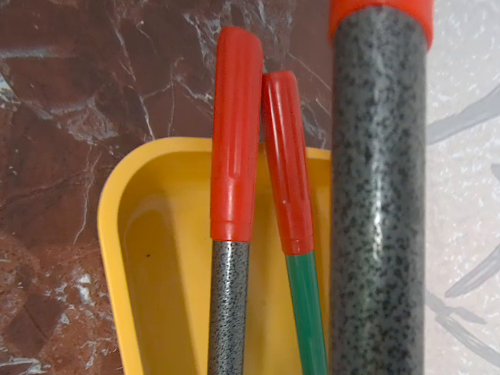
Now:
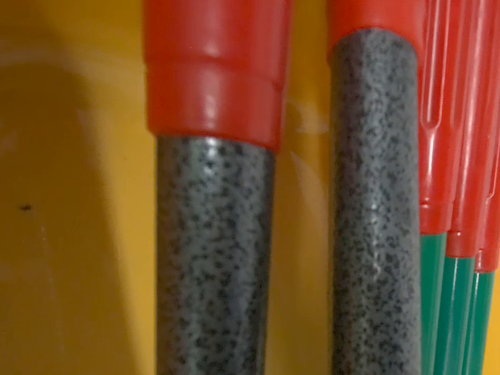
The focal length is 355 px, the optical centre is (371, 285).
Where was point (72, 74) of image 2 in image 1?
[165, 199]
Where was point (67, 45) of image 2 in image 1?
[163, 188]
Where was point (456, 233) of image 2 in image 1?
hidden
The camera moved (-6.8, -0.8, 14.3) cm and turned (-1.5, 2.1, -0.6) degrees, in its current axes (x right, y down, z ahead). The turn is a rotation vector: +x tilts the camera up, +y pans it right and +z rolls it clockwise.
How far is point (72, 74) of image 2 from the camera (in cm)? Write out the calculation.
Match in image 1: (165, 199)
Lens distortion: small, but non-square pixels can throw off triangulation
Depth by eye ≈ 10.6 cm
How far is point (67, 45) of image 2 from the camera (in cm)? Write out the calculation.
Match in image 1: (163, 188)
Lens distortion: small, but non-square pixels can throw off triangulation
Depth by eye ≈ 10.3 cm
